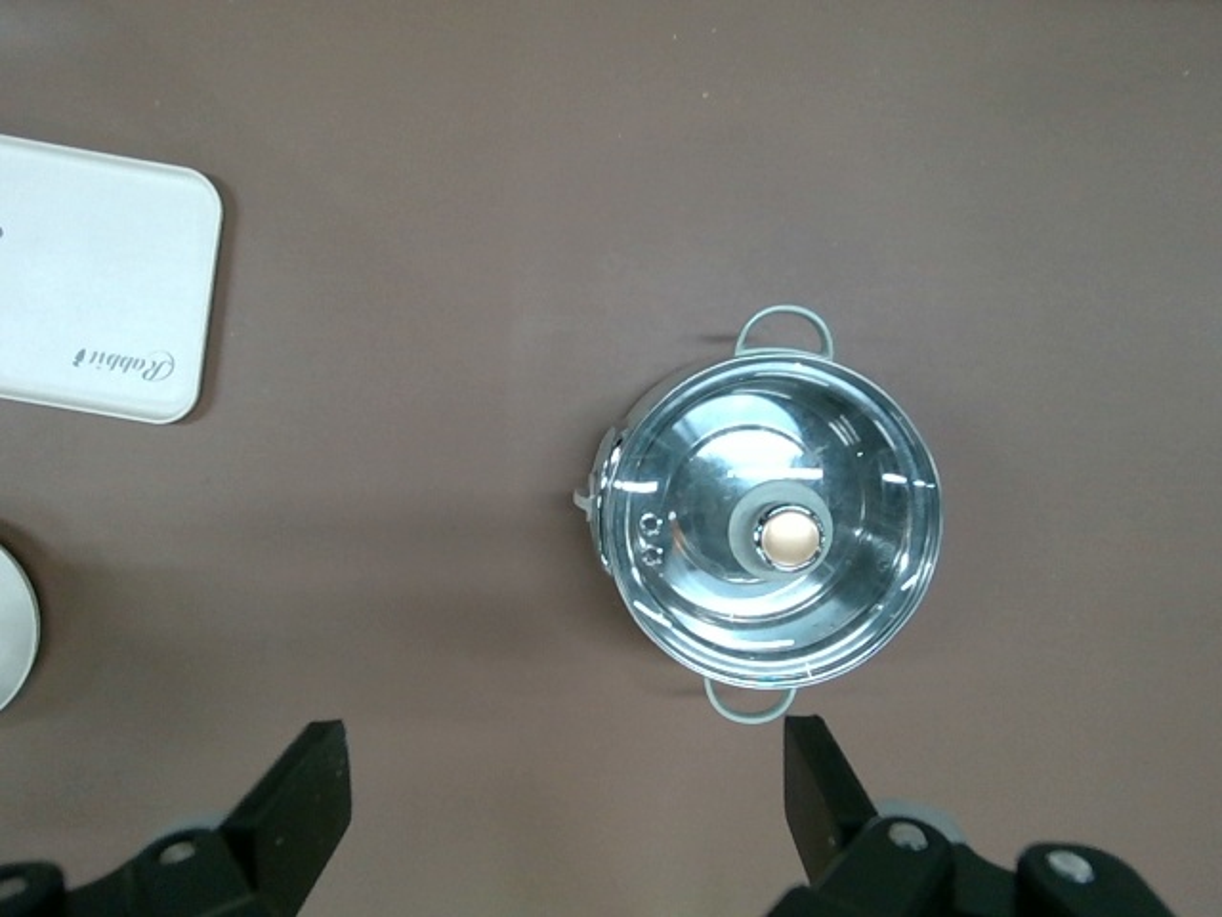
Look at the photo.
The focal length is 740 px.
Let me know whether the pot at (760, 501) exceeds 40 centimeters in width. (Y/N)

N

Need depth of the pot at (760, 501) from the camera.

Somewhere near 49.0 centimeters.

